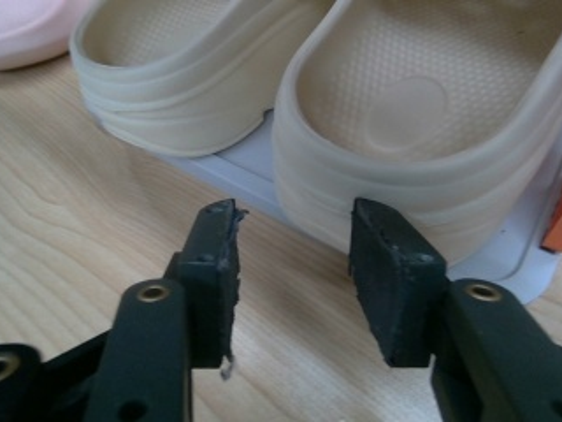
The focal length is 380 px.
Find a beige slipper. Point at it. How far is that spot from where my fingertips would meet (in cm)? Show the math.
Where the fingertips would meet: at (294, 233), depth ≈ 11.2 cm
Beige slipper: at (411, 106), depth ≈ 13.6 cm
Ahead = object depth - fingertip depth = 13.6 - 11.2 = 2.4 cm
Right of the fingertips ≈ 4.4 cm
Down from the fingertips ≈ -4.4 cm
Straight-line distance = sqrt(ahead^2 + right^2 + down^2) = sqrt(2.4^2 + 4.4^2 + (-4.4)^2) = 6.7 cm
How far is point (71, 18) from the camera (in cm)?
25.6
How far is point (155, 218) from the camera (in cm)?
17.9
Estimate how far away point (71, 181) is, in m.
0.201
